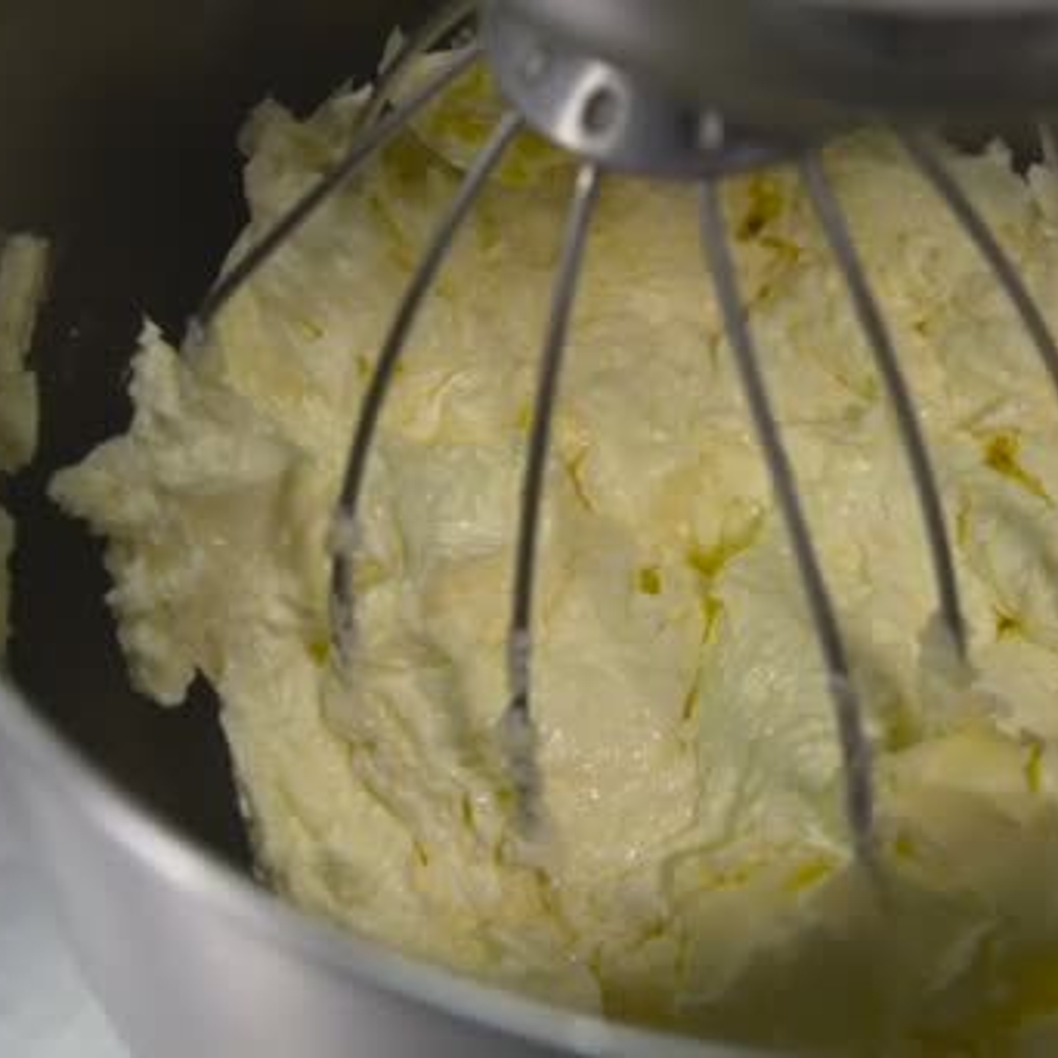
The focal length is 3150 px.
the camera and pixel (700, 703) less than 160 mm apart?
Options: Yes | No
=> No
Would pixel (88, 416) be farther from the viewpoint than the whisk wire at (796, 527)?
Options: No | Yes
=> Yes
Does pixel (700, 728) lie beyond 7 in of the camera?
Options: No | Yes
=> Yes
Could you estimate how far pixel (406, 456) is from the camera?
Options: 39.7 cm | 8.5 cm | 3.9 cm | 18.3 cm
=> 39.7 cm
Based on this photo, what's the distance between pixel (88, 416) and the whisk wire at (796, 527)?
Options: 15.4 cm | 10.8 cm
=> 10.8 cm
